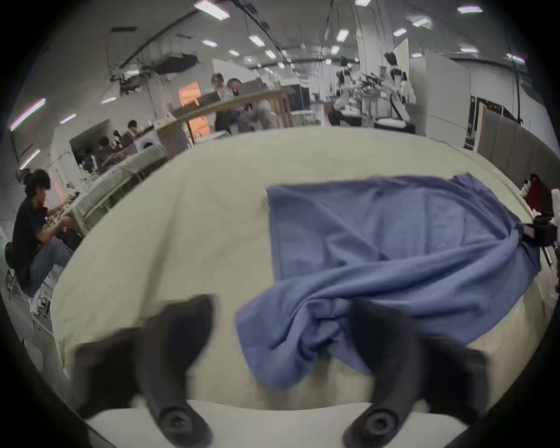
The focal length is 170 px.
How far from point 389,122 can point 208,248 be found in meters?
3.02

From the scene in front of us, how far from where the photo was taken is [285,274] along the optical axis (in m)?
0.17

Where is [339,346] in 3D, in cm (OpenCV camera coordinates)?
(3.9, 8.2, 8.7)

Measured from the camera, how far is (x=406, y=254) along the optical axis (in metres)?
0.16

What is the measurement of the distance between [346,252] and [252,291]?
0.11 m

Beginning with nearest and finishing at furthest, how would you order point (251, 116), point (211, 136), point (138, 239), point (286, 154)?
1. point (138, 239)
2. point (286, 154)
3. point (211, 136)
4. point (251, 116)

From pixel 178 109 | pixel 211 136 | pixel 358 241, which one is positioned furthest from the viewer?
pixel 178 109

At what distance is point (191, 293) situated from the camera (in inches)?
6.46

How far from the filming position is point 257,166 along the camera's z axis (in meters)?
0.41

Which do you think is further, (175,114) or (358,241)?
(175,114)

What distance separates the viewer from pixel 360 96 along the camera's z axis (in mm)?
2507

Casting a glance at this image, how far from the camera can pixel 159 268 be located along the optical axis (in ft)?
0.64

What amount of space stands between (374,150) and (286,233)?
1.394 feet

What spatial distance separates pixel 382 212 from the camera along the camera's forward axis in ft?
0.69

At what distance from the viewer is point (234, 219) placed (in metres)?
0.25

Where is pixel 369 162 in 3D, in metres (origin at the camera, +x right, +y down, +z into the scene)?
(0.220, -0.152, 0.354)

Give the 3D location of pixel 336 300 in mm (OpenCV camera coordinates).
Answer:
(40, 55, 108)

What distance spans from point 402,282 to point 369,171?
11.45 inches

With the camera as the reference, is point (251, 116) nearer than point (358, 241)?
No

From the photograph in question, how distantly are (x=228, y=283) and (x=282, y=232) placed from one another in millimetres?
93

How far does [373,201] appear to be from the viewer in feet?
0.74

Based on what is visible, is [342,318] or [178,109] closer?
[342,318]

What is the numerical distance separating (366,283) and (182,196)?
1.339ft
